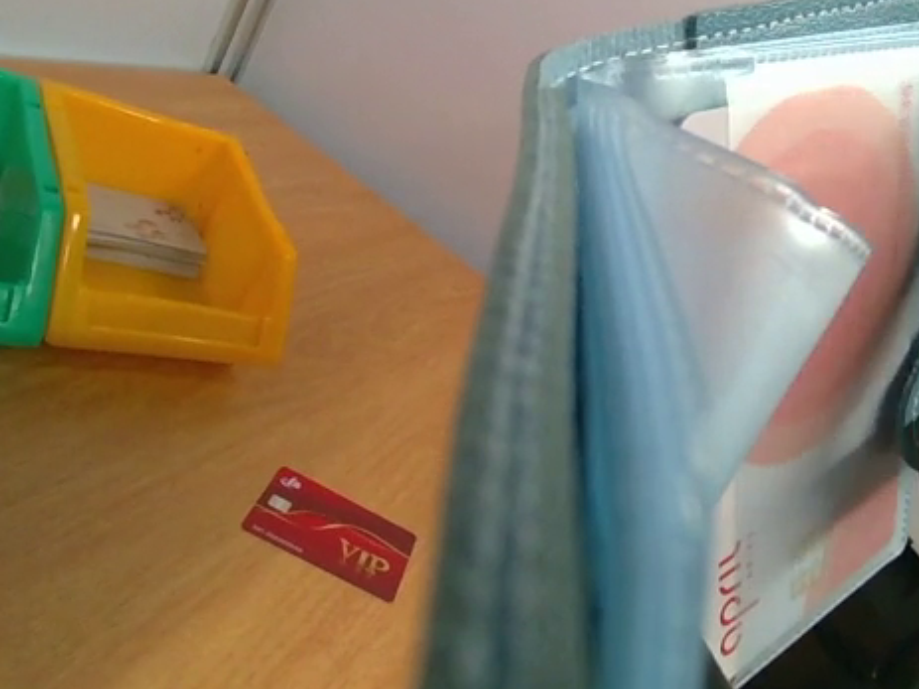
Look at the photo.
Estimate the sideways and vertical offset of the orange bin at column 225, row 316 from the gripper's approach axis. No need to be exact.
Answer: Left 8 in and down 5 in.
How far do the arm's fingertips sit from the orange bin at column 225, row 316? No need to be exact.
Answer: 15 in.
